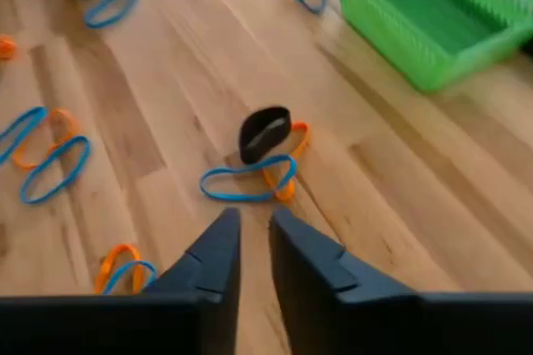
Prompt: How much approach distance remains between the fingertips and the green basket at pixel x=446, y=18? In cm, please. Number only.
Response: 25.8

Prompt: Is the green basket positioned to the left or right of the gripper in this frame?
Response: right

